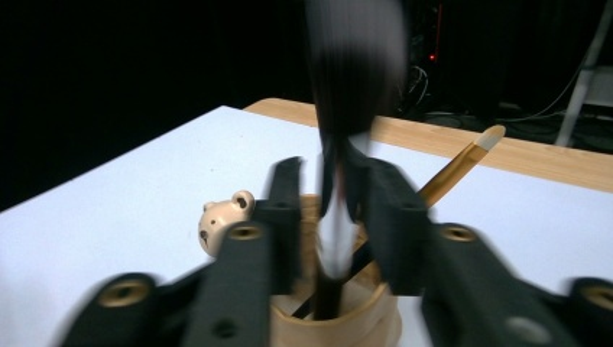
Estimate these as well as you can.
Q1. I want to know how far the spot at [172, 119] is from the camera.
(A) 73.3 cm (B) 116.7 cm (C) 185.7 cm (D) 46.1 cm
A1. (B)

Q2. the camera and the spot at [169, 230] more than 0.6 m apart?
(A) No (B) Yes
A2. (A)

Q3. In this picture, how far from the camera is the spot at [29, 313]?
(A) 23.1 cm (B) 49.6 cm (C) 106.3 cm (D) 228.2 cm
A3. (A)

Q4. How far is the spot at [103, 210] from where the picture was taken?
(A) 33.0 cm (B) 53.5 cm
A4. (A)

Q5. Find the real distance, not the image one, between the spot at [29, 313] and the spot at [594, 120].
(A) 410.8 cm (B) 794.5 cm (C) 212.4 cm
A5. (C)

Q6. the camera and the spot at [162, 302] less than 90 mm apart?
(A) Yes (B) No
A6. (A)

